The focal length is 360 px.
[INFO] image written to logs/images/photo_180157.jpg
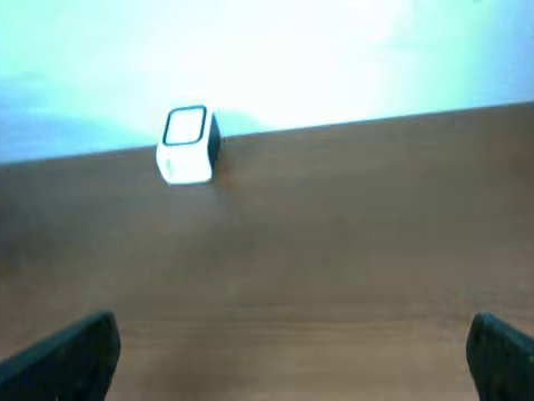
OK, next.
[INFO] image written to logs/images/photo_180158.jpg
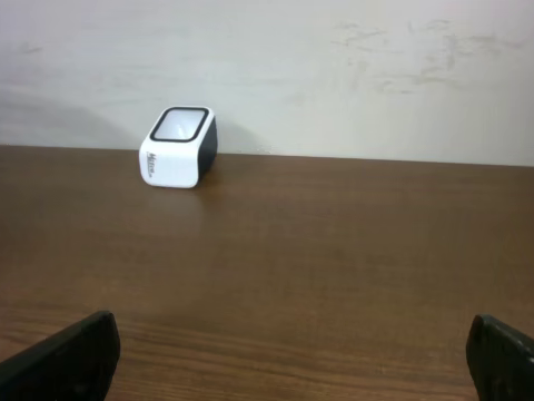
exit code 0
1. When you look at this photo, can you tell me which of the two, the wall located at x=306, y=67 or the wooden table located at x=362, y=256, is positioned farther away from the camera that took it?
the wall
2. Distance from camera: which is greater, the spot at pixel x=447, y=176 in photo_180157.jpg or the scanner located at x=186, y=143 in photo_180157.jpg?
the scanner located at x=186, y=143 in photo_180157.jpg
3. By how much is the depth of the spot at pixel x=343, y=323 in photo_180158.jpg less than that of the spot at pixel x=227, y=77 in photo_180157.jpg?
34.3 cm
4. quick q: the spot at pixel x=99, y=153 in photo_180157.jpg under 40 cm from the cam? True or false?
false
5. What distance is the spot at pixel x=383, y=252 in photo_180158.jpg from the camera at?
roughly 39.0 cm
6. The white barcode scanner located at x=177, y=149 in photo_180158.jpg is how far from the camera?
roughly 52.2 cm
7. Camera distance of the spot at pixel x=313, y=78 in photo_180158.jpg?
roughly 56.7 cm
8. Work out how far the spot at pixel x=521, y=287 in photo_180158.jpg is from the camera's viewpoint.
roughly 33.2 cm
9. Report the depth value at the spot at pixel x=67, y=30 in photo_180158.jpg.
roughly 61.3 cm
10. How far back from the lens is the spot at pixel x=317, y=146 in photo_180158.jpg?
roughly 62.1 cm
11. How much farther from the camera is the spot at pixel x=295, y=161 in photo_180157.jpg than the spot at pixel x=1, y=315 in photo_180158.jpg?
28.3 cm
